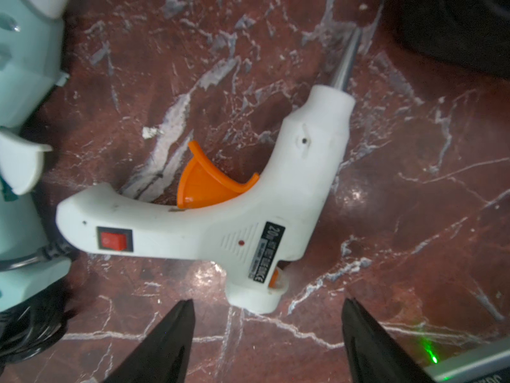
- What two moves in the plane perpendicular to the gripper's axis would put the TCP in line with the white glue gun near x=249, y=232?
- Left by 0.8cm and up by 2.7cm.
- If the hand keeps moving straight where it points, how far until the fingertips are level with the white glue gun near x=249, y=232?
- 1.7cm.
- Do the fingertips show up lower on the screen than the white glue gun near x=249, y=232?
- Yes.
